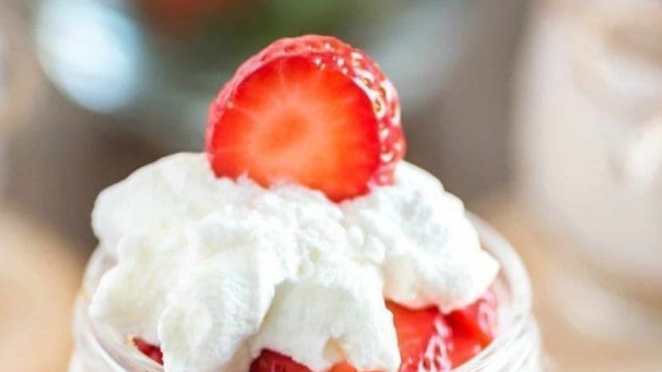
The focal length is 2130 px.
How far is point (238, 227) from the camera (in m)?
0.33
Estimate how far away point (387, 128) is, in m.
0.34
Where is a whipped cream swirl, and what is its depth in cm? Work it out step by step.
Pixel: (278, 267)
Edges: (104, 274), (497, 267)
Span in pixels = √((497 − 104)² + (274 − 267)²) = 393 px
Real span ≈ 6.1 cm
Distance = focal length × real span / span in pixels = 2130 × 6.1 / 393 = 33.1 cm
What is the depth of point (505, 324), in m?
0.35
